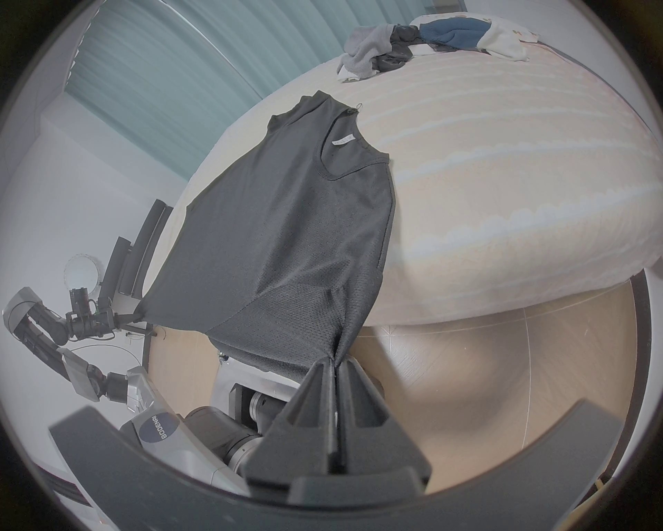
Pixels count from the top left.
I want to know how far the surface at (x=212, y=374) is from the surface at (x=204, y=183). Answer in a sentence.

The surface at (x=204, y=183) lies at a distance from the surface at (x=212, y=374) of about 97.3 centimetres.

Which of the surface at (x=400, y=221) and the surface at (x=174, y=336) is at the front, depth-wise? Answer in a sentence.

Between the surface at (x=174, y=336) and the surface at (x=400, y=221), the nearer to the camera turns out to be the surface at (x=400, y=221).

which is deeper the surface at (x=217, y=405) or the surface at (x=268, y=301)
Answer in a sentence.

Between the surface at (x=217, y=405) and the surface at (x=268, y=301), the one lying at greater depth is the surface at (x=217, y=405).

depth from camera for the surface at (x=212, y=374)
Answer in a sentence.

From the viewpoint of this photo, the surface at (x=212, y=374) is 79.2 centimetres away.

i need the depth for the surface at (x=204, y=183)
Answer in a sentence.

The range from the camera to the surface at (x=204, y=183) is 57.3 centimetres.

